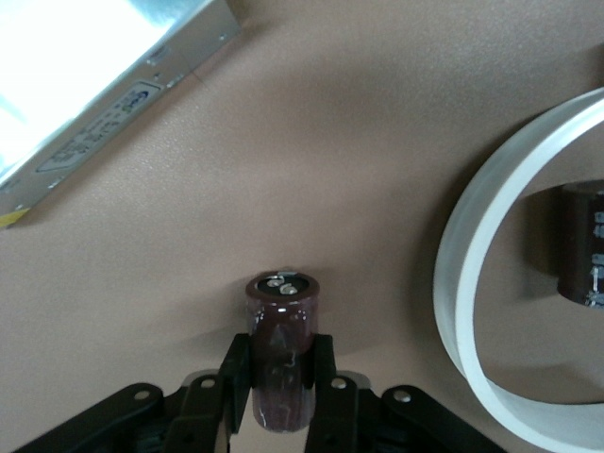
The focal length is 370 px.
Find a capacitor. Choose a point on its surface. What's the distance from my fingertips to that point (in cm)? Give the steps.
Where the fingertips would meet: pixel (282, 368), depth ~ 16.4 cm
Capacitor: pixel (281, 297), depth ~ 13.8 cm
Ahead = object depth - fingertip depth = 13.8 - 16.4 = -2.6 cm
Right of the fingertips ~ 0.2 cm
Down from the fingertips ~ -3.7 cm
Straight-line distance = sqrt(ahead**2 + right**2 + down**2) = sqrt((-2.6)**2 + 0.2**2 + (-3.7)**2) = 4.5 cm
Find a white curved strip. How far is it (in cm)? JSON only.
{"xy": [562, 428], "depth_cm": 16.7}
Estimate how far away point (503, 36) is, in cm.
13.8
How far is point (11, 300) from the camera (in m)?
0.16
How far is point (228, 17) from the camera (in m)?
0.12
